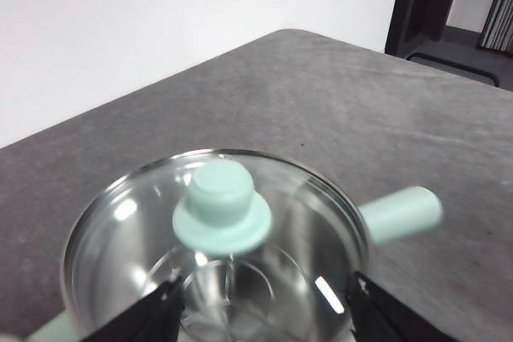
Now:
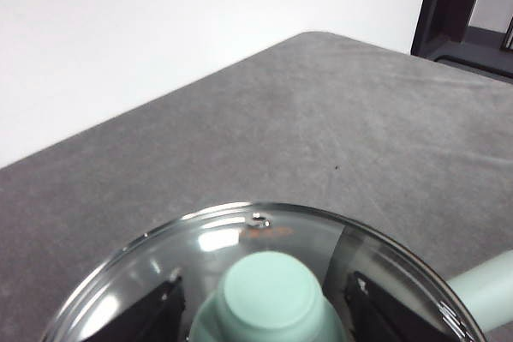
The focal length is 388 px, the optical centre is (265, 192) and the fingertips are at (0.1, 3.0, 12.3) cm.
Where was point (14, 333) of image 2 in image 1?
[31, 269]
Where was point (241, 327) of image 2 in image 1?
[203, 193]
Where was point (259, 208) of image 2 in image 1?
[224, 152]
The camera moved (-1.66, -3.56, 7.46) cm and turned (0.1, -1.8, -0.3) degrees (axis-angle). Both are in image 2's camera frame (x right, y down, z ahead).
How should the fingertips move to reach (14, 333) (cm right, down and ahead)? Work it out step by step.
Match in image 1: (31, 269)
Lens distortion: small
Corrected for the turn = (31, 269) rotated by (-0.1, 1.8, 0.3) degrees = (47, 267)
Shift in y = 267 − 333 = -66 px
Pixels from centre = 267 − 192 = 75 px
Depth = (focal length × move down − pixels from centre × move ahead) / shift = (388 × (-3.56) − 75 × 7.46) / (-66) = (-1381.28 − 559.5) / (-66) = -1940.78 / (-66) = 29.4 cm
Right of the camera = (x − centre x) × depth / focal length = (14 − 265) × 29.4 / 388 = -19.0 cm
Down from the camera = (y − centre y) × depth / focal length = (333 − 192) × 29.4 / 388 = 10.7 cm
From the fingertips = (right, down, depth) − fingertips = (-19.0, 10.7, 29.4) − (0.1, 3.0, 12.3) = (-19.1, 7.7, 17.1) cm
Would the fingertips close on that exact spot? no
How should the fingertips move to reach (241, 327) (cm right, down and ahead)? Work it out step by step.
Match in image 1: (203, 193)
Lens distortion: small
Corrected for the turn = (203, 193) rotated by (-0.1, 1.8, 0.3) degrees = (215, 193)
Shift in y = 193 − 327 = -134 px
Pixels from centre = 193 − 192 = 1 px
Depth = (focal length × move down − pixels from centre × move ahead) / shift = (388 × (-3.56) − 1 × 7.46) / (-134) = (-1381.28 − 7.46) / (-134) = -1388.74 / (-134) = 10.4 cm
Right of the camera = (x − centre x) × depth / focal length = (241 − 265) × 10.4 / 388 = -0.6 cm
Down from the camera = (y − centre y) × depth / focal length = (327 − 192) × 10.4 / 388 = 3.6 cm
From the fingertips = (right, down, depth) − fingertips = (-0.6, 3.6, 10.4) − (0.1, 3.0, 12.3) = (-0.7, 0.6, -1.9) cm
Would the fingertips close on that exact spot? yes
